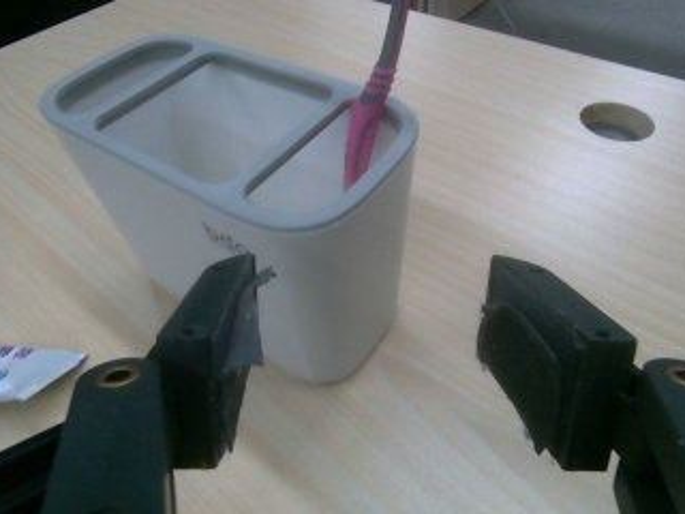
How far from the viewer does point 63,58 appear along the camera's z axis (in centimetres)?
45.4

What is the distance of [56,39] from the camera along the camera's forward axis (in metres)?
0.484

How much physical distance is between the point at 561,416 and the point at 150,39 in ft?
0.737

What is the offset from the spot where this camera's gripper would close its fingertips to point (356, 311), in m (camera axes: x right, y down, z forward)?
(0.000, 0.013, 0.074)

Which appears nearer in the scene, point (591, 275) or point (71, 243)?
point (591, 275)

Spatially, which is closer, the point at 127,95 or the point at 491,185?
the point at 127,95

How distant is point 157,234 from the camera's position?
196mm

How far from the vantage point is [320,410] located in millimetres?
214

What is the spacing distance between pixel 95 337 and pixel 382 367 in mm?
151

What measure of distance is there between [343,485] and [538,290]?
145 mm

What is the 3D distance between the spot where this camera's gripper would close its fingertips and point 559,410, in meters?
0.051

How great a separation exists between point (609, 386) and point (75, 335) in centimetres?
25.1

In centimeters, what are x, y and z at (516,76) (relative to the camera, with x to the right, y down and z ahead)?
(14.5, -15.0, 39.0)

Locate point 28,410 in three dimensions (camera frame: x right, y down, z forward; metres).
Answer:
(-0.150, 0.073, 0.215)

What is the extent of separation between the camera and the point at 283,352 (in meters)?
0.205

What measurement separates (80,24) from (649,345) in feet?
1.979

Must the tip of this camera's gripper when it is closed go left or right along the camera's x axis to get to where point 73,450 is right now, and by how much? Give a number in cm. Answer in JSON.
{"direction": "left", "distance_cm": 3.6}

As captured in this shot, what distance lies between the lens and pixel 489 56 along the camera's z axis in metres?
0.413

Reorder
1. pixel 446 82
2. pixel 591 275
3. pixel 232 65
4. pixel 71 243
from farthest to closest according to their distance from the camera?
pixel 446 82, pixel 71 243, pixel 591 275, pixel 232 65

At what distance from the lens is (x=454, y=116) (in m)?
0.356

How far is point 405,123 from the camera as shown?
159 millimetres

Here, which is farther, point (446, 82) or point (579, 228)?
point (446, 82)

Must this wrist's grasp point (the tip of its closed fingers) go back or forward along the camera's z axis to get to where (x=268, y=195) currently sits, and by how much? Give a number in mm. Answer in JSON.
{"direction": "forward", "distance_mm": 52}

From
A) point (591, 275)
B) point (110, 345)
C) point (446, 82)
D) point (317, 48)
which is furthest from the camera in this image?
point (317, 48)

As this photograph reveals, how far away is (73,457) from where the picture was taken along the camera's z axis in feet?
0.166

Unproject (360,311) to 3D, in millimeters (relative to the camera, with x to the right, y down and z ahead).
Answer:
(7, 22, 190)

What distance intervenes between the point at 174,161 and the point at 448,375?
0.571 feet
